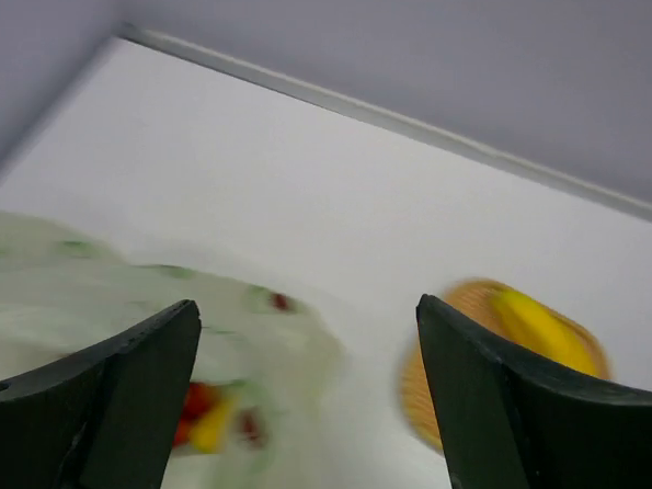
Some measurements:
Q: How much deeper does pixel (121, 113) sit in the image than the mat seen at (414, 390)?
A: About 6.2 inches.
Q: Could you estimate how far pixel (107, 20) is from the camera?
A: It's roughly 26.5 inches from the lens.
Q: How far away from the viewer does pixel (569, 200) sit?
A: Roughly 21.7 inches from the viewpoint.
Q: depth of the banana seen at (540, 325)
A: Close to 16.6 inches.
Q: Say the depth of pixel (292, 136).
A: Somewhere near 23.2 inches.
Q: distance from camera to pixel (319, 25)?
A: The camera is 21.4 inches from pixel (319, 25).
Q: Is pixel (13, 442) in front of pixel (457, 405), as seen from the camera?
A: yes
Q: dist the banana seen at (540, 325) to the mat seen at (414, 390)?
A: About 5.6 inches, straight-line.
